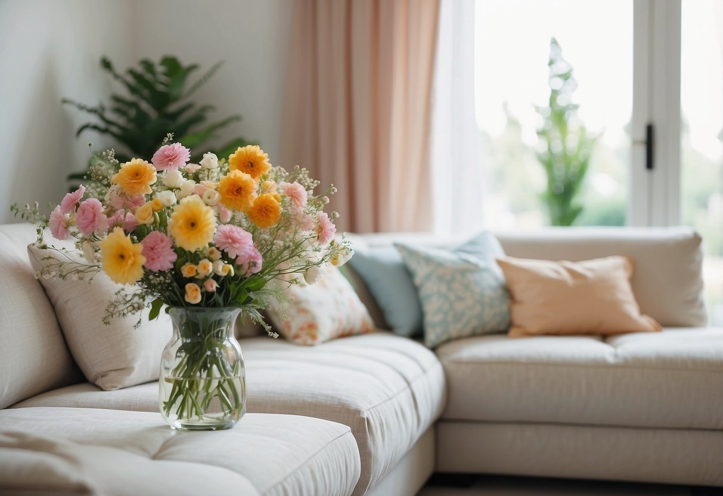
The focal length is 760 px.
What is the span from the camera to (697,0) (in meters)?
3.55

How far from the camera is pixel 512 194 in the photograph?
3914 mm

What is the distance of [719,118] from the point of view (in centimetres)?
358

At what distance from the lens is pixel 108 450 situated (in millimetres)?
1239

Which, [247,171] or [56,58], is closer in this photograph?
[247,171]

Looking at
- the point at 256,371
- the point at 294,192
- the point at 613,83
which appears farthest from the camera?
the point at 613,83

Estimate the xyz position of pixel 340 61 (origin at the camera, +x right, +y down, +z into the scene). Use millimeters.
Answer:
(-108, -935, 3811)

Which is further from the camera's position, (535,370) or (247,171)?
(535,370)

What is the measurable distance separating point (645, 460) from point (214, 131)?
272 cm

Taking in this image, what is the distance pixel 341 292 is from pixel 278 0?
1.95 m

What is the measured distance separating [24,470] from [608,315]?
2233 mm

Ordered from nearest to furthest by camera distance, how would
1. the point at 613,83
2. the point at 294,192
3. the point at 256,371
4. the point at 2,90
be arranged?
1. the point at 294,192
2. the point at 256,371
3. the point at 2,90
4. the point at 613,83

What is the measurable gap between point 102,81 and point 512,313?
2.30 metres

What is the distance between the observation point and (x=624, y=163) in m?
3.74

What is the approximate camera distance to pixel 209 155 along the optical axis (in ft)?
4.85

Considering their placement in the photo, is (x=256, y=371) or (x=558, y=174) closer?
(x=256, y=371)

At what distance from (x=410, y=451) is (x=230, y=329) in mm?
986

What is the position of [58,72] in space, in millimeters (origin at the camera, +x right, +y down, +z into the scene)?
(-1339, -776, 3355)

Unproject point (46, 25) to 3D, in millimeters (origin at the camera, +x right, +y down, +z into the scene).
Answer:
(-1353, -957, 3262)

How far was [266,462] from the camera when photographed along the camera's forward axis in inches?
49.9

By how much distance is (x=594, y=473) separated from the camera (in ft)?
7.97

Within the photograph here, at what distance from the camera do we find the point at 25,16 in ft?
10.2

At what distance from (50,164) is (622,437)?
256cm
